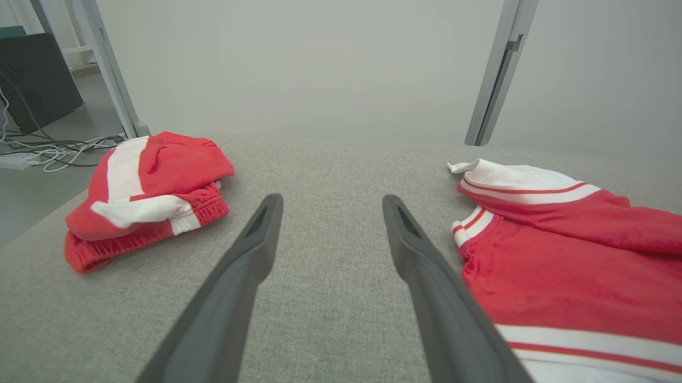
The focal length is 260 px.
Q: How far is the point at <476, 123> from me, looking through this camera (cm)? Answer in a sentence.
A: The distance from the camera to the point at <476, 123> is 65.3 cm.
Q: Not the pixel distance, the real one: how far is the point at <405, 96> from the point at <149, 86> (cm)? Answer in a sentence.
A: Between the point at <405, 96> and the point at <149, 86>, the distance is 70.6 cm.
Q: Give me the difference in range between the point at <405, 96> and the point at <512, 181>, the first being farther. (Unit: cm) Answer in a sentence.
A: The additional distance from the camera to the point at <405, 96>, beyond the point at <512, 181>, is 41.1 cm.
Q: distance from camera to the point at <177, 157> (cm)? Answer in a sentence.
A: The point at <177, 157> has a depth from the camera of 28.0 cm.
